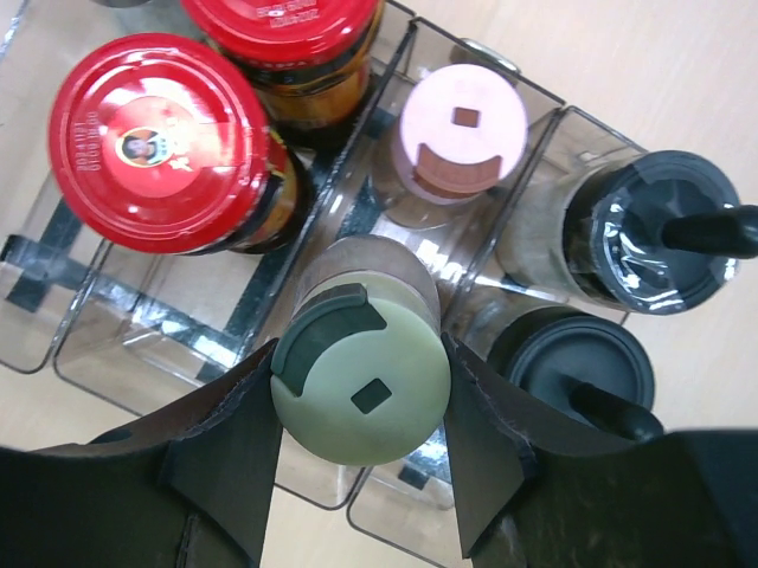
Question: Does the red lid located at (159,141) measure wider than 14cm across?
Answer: No

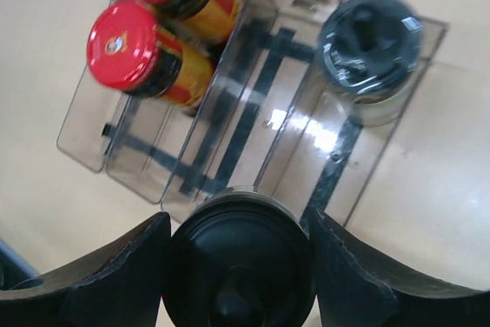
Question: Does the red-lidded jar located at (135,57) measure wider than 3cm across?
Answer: Yes

